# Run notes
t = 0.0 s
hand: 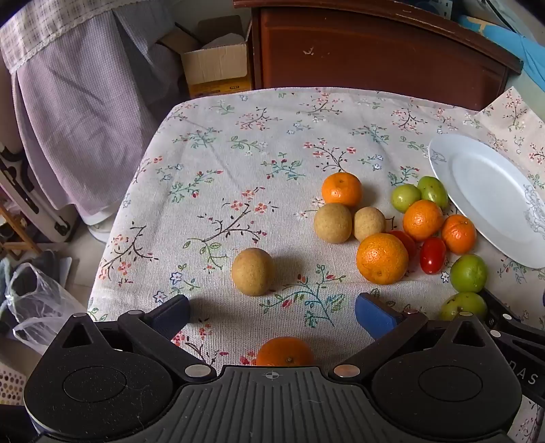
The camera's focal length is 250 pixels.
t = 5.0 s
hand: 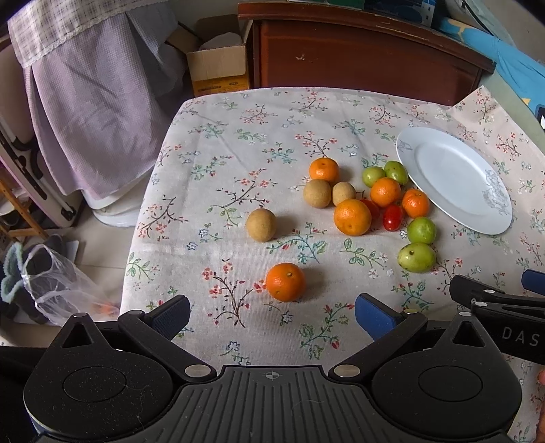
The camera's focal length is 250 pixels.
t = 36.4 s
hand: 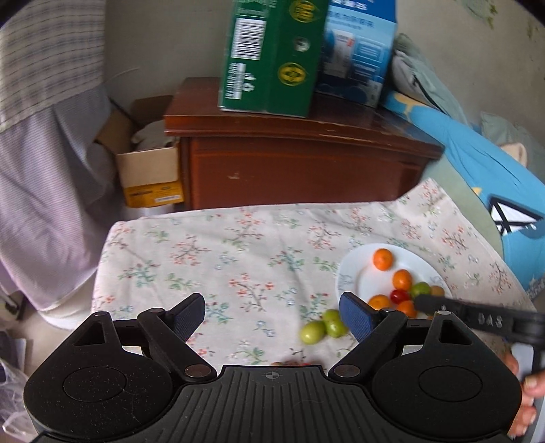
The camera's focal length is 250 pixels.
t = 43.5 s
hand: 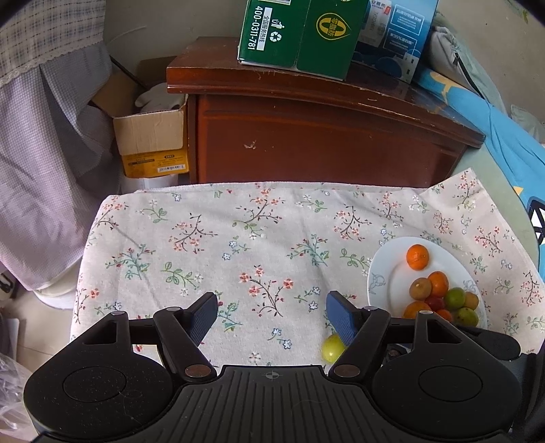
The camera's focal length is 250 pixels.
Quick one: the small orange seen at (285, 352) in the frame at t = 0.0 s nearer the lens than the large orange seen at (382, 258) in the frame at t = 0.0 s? Yes
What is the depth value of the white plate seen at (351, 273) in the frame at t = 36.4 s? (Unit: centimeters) 33.7
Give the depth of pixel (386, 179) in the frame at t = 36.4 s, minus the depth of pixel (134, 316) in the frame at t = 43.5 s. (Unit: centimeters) 23.1
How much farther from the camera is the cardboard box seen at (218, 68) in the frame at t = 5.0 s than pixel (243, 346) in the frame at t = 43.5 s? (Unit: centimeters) 23.1
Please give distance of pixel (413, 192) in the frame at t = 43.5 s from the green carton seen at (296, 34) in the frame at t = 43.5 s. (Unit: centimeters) 32.1
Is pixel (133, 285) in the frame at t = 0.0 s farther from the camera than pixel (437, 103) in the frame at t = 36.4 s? No
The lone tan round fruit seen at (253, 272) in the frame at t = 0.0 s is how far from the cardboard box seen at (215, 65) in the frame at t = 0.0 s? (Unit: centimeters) 42.7
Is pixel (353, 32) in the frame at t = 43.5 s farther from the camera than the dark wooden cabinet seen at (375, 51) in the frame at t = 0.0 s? No
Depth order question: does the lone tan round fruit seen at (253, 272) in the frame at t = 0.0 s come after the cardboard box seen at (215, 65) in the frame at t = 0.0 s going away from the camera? No
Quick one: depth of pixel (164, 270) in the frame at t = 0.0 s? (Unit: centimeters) 16.8
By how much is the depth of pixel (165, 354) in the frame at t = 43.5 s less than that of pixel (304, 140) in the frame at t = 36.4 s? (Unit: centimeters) 27.5
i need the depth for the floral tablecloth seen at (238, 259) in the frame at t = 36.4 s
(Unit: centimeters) 34.3
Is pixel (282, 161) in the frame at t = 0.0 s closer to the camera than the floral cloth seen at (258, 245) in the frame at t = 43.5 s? Yes
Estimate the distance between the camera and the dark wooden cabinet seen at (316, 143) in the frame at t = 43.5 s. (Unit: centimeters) 30.4
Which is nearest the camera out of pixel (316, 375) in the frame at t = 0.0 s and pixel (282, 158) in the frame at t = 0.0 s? pixel (316, 375) in the frame at t = 0.0 s
